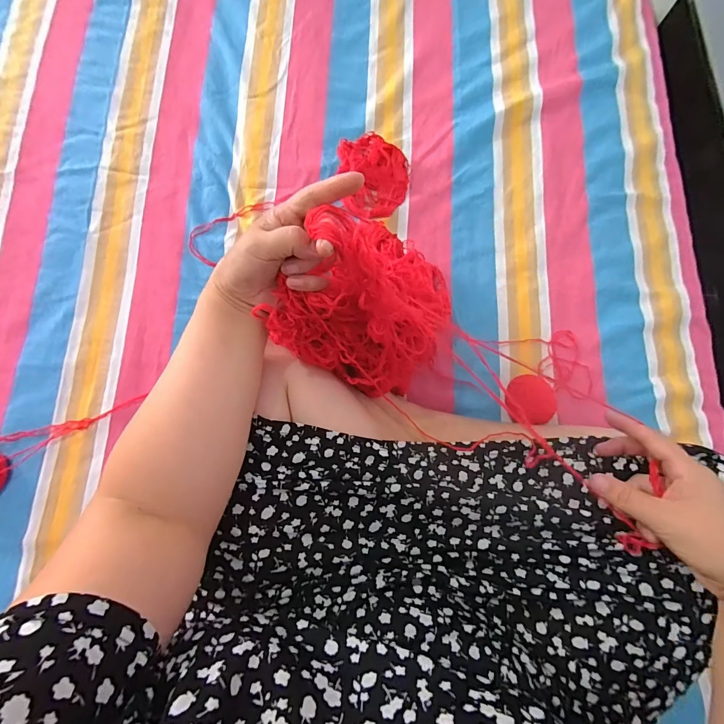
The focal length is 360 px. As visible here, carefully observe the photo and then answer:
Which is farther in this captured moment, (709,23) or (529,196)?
(709,23)

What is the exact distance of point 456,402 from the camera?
50.9cm

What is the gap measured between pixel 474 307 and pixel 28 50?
2.745ft

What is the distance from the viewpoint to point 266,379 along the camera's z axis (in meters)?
0.344

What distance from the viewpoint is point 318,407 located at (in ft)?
1.184

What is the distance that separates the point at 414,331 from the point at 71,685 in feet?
1.143

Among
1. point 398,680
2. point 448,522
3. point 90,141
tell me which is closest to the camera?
point 398,680

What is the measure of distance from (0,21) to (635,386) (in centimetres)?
116.0

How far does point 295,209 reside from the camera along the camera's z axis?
28.5 centimetres

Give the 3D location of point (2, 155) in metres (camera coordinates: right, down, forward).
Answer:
(-0.554, -0.318, 0.559)

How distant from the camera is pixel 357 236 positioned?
26.6cm

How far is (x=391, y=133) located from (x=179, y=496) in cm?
58.5

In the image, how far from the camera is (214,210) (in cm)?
54.7

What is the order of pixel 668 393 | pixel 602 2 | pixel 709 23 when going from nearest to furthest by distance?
pixel 668 393
pixel 602 2
pixel 709 23

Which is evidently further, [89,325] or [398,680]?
[89,325]

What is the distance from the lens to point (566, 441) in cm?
38.4

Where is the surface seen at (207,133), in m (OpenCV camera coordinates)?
(-0.243, -0.358, 0.569)

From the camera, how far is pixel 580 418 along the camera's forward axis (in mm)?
488

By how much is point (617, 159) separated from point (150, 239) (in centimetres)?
72.5

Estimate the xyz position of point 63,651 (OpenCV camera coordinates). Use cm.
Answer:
(-15.4, 15.0, 18.8)

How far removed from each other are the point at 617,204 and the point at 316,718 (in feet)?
2.286

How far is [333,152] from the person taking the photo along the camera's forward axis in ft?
1.845

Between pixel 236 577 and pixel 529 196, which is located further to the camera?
pixel 529 196
